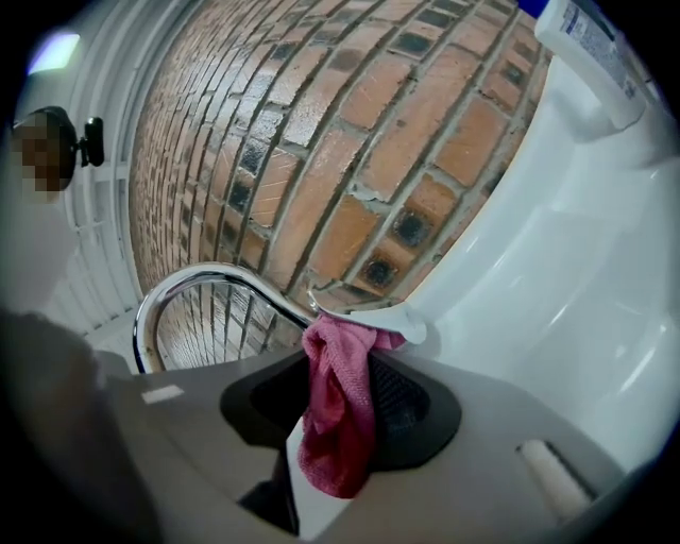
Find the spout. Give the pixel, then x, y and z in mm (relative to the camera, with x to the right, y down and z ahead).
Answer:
(205, 272), at (-139, 3, 136)

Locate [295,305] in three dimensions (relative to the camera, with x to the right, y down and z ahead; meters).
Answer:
(-0.048, 0.038, 0.162)

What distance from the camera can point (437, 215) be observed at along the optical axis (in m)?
0.153

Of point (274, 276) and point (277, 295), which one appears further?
point (274, 276)

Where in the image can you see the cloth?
(338,409)

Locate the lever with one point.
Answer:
[395, 320]

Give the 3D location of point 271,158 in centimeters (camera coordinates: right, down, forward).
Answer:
(-9.7, -15.2, 18.5)

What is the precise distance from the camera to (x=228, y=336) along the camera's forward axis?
37.9cm

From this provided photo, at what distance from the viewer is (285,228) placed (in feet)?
0.702

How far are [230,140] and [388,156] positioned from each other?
10.21 inches

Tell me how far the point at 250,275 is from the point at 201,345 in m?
0.709

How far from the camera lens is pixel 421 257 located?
0.172 m

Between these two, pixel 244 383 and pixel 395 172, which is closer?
pixel 244 383

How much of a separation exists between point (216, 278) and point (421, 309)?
22.7 cm

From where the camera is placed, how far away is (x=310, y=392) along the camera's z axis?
0.084m

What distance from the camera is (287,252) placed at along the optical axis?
0.740 ft

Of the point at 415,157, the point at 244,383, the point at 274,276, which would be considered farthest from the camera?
the point at 274,276

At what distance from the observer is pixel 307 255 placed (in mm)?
217

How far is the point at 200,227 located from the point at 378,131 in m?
0.380

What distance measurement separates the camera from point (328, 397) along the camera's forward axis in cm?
8.1
